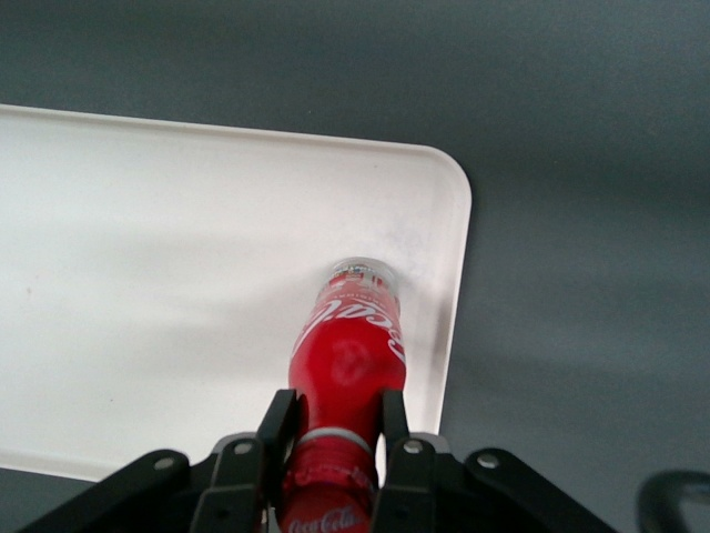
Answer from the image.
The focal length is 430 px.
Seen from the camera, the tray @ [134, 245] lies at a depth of 29.9 cm.
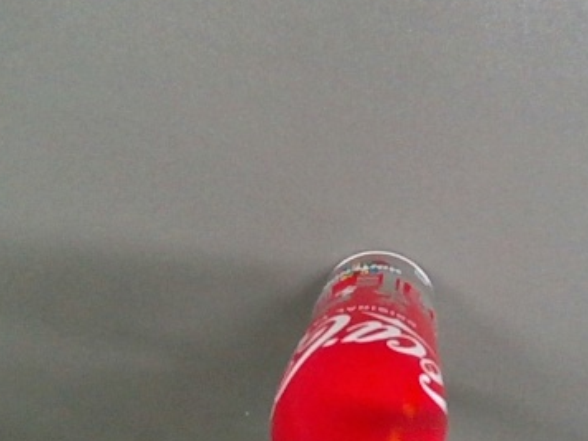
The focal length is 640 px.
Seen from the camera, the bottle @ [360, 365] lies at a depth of 16.8 cm.
